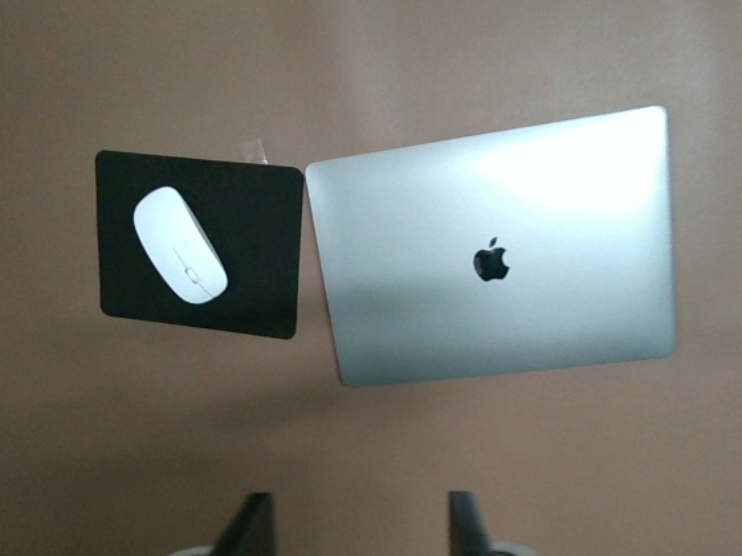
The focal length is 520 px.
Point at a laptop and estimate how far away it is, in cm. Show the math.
Pixel: (512, 250)
Opposite edges: (325, 286), (671, 229)
Size in pixels = √((671 − 325)² + (286 − 229)²) = 351 px
Actual size ≈ 30.4 cm
Distance = focal length × actual size ÷ size in pixels = 520 × 30.4 ÷ 351 = 45.0 cm
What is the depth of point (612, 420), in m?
0.48
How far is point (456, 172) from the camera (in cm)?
44.1
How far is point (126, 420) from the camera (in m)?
0.55
